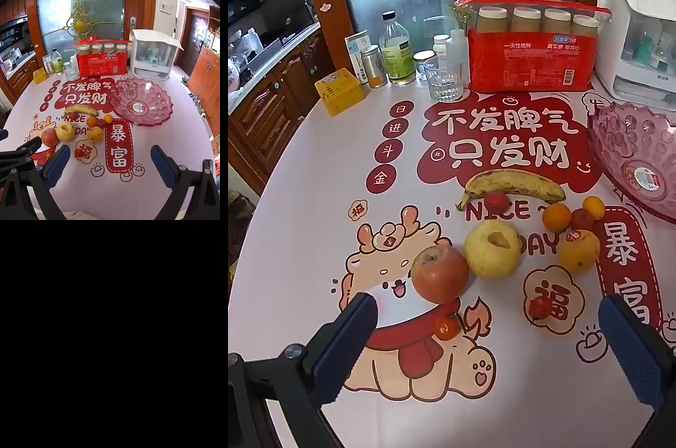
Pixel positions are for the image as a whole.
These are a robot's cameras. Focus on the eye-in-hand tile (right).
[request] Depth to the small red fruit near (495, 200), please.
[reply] about 0.356 m
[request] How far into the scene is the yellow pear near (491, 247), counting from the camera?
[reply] about 0.287 m
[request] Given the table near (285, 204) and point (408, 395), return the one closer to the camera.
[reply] point (408, 395)
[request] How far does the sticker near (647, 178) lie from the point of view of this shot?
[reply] about 0.368 m
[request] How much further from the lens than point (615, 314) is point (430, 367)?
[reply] about 0.199 m
